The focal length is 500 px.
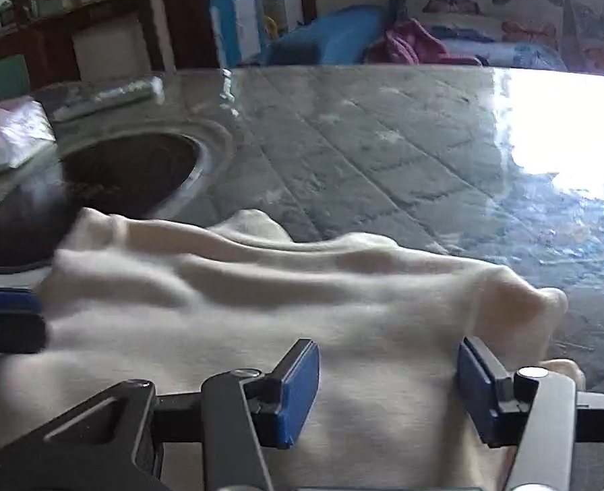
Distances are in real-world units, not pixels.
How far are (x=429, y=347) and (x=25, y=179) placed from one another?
47.1 centimetres

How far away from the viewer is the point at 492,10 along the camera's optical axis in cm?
150.8

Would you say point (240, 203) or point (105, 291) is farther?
point (240, 203)

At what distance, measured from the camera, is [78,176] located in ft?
1.478

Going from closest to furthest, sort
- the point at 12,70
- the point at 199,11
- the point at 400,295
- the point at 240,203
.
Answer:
the point at 400,295 → the point at 240,203 → the point at 199,11 → the point at 12,70

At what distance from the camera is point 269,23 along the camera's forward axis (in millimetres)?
3847

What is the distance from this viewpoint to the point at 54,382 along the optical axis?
0.190 m

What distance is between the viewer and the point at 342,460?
14.2 centimetres

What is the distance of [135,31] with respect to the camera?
2421 millimetres

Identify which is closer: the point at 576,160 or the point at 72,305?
the point at 72,305

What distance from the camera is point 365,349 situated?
0.580 feet

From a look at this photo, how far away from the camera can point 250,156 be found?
0.404 m

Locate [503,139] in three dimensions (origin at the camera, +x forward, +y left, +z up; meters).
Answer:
(0.358, -0.154, 0.082)

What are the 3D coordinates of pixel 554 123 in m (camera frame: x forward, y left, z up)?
(0.374, -0.209, 0.104)

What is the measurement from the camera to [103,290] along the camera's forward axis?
241 mm

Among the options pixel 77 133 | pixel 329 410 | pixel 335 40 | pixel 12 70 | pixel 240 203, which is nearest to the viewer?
pixel 329 410

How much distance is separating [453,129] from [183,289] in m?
0.264

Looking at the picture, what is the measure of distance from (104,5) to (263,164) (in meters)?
2.242

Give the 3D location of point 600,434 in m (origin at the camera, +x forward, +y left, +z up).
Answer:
(0.081, -0.057, -0.038)

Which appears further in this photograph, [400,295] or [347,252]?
[347,252]

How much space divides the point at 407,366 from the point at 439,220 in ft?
0.447

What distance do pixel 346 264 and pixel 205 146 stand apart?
0.880ft

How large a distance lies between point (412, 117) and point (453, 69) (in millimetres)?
156
